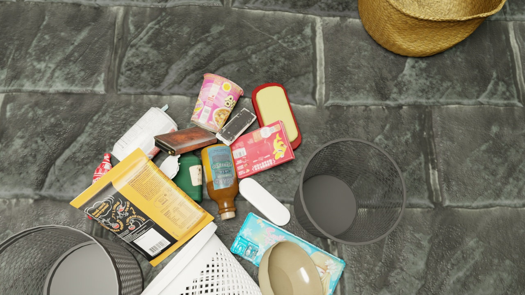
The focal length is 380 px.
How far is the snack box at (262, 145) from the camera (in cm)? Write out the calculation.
Endpoints: (234, 164), (290, 142)
Actual size ≈ 13.1 cm
Size in pixels = √((290 − 234)² + (164 − 142)²) = 60 px
Depth = focal length × actual size ÷ size in pixels = 380 × 13.1 ÷ 60 = 83.0 cm
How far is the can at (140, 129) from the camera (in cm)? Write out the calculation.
Endpoints: (115, 157), (167, 106)
Actual size ≈ 15.9 cm
Size in pixels = √((167 − 115)² + (157 − 106)²) = 73 px
Depth = focal length × actual size ÷ size in pixels = 380 × 15.9 ÷ 73 = 82.8 cm
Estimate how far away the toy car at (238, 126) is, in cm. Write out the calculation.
Endpoints: (221, 141), (250, 111)
Actual size ≈ 9.2 cm
Size in pixels = √((250 − 221)² + (141 − 111)²) = 42 px
Depth = focal length × actual size ÷ size in pixels = 380 × 9.2 ÷ 42 = 83.2 cm
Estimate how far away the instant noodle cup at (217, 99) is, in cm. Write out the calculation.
Endpoints: (226, 78), (204, 129)
Actual size ≈ 12.4 cm
Size in pixels = √((226 − 204)² + (129 − 78)²) = 56 px
Depth = focal length × actual size ÷ size in pixels = 380 × 12.4 ÷ 56 = 84.1 cm
